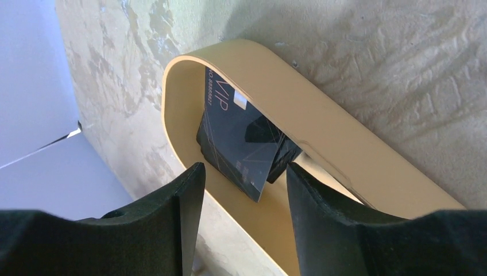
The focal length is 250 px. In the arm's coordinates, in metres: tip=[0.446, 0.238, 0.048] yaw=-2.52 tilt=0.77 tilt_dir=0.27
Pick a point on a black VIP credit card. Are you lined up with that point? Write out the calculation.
Black VIP credit card: pixel (247, 149)
Going straight down, the gripper lands at: (250, 164)
Error right in the picture ≈ -0.001 m
Error up in the picture ≈ 0.011 m
Picture right, in the arm's axes = (cos(yaw), sin(yaw)) = (cos(-2.52), sin(-2.52)) = (-0.813, -0.582)
Picture up, in the arm's axes = (-sin(yaw), cos(yaw)) = (0.582, -0.813)
Move = error right × picture right + error up × picture up = -0.001 × (-0.813, -0.582) + 0.011 × (0.582, -0.813) = (0.007, -0.008) m
Target = tip + move = (0.446, 0.238) + (0.007, -0.008) = (0.453, 0.230) m
Length of the move = √(0.007² + (-0.008)²) = 0.011 m
Lined up (within 0.02 m)? 0.011 < 0.02, so yes
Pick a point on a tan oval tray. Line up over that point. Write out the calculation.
Tan oval tray: pixel (364, 164)
Going straight down, the gripper lands at: (250, 164)
Error right in the picture ≈ 0.059 m
Error up in the picture ≈ 0.035 m
Picture right, in the arm's axes = (cos(yaw), sin(yaw)) = (cos(-2.52), sin(-2.52)) = (-0.813, -0.582)
Picture up, in the arm's axes = (-sin(yaw), cos(yaw)) = (0.582, -0.813)
Move = error right × picture right + error up × picture up = 0.059 × (-0.813, -0.582) + 0.035 × (0.582, -0.813) = (-0.028, -0.063) m
Target = tip + move = (0.446, 0.238) + (-0.028, -0.063) = (0.418, 0.175) m
Length of the move = √((-0.028)² + (-0.063)²) = 0.069 m
Already lined up (within 0.02 m)? 0.069 ≥ 0.02, so no
